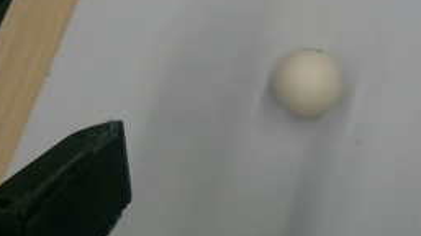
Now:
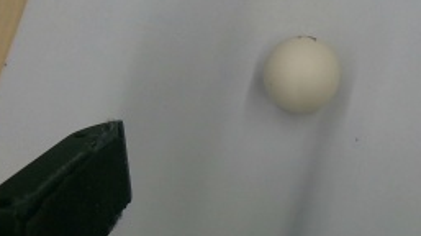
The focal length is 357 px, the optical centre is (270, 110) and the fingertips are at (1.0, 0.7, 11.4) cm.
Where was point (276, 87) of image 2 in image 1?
[285, 94]
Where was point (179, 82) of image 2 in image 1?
[198, 91]
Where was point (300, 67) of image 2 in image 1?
[306, 76]
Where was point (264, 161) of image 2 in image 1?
[272, 161]
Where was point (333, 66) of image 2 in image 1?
[336, 75]
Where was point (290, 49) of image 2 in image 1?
[298, 61]
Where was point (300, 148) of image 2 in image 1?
[305, 150]
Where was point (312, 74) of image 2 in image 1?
[316, 83]
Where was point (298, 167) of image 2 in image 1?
[304, 167]
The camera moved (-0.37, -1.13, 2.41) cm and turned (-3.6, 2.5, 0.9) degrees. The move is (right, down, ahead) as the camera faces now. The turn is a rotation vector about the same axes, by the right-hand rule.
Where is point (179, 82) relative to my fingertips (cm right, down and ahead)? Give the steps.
Match in image 1: (198, 91)
Lens distortion: small
With the camera's turn undone = (198, 91) rotated by (3.6, -2.5, -0.9) degrees = (181, 69)
Disparity in y = 69 - 82 = -13 px
Pixels from centre = 69 - 110 = -41 px
Depth = (focal length * move down - pixels from centre * move ahead) / disparity = (357 * (-1.13) - (-41) * 2.41) / (-13) = (-403.41 - (-98.81)) / (-13) = -304.6 / (-13) = 23.4 cm
Right of the camera = (x - centre x) * depth / focal length = (179 - 270) * 23.4 / 357 = -6.0 cm
Down from the camera = (y - centre y) * depth / focal length = (82 - 110) * 23.4 / 357 = -1.8 cm
Offset = (right, down, depth) - fingertips = (-6.0, -1.8, 23.4) - (1.0, 0.7, 11.4) = (-7.0, -2.5, 12.0) cm
If I closed now, would that point be between the fingertips? no
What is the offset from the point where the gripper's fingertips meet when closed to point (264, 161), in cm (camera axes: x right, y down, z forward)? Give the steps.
Match in image 1: (272, 161)
Lens distortion: small
With the camera's turn undone = (272, 161) rotated by (3.6, -2.5, -0.9) degrees = (257, 138)
Disparity in y = 138 - 161 = -23 px
Pixels from centre = 138 - 110 = 28 px
Depth = (focal length * move down - pixels from centre * move ahead) / disparity = (357 * (-1.13) - 28 * 2.41) / (-23) = (-403.41 - 67.48) / (-23) = -470.89 / (-23) = 20.5 cm
Right of the camera = (x - centre x) * depth / focal length = (264 - 270) * 20.5 / 357 = -0.3 cm
Down from the camera = (y - centre y) * depth / focal length = (161 - 110) * 20.5 / 357 = 2.9 cm
Offset = (right, down, depth) - fingertips = (-0.3, 2.9, 20.5) - (1.0, 0.7, 11.4) = (-1.3, 2.2, 9.1) cm
If I closed now, would that point be between the fingertips? no
